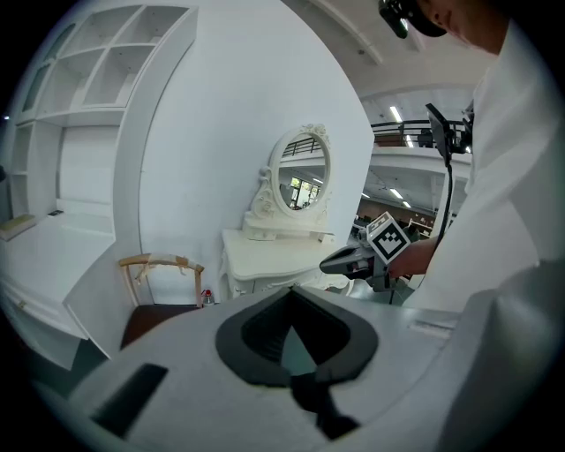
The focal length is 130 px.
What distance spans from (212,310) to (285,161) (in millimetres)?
900

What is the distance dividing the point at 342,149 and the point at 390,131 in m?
3.324

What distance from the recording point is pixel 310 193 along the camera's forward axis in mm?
1030

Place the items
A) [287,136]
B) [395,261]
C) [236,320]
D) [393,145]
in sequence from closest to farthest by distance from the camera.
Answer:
[236,320] < [395,261] < [287,136] < [393,145]

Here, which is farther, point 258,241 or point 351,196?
point 351,196

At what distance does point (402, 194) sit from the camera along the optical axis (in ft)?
14.415

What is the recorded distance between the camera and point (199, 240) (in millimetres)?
727

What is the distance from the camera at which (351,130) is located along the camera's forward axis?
101.8 cm

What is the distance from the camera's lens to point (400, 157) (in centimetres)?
231.6

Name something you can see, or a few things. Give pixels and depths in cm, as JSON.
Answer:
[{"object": "table", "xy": [264, 251], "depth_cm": 63.9}]

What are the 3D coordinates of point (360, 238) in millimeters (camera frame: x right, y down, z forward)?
(171, 31, 275)

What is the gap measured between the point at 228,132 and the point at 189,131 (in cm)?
20.9

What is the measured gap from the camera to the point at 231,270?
44.2 centimetres

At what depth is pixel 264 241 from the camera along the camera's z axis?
758 mm

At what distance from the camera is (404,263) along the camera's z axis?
0.715ft

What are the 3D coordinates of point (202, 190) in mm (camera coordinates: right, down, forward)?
(-452, -193, 656)

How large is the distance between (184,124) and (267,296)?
0.863 m

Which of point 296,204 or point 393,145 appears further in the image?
point 393,145
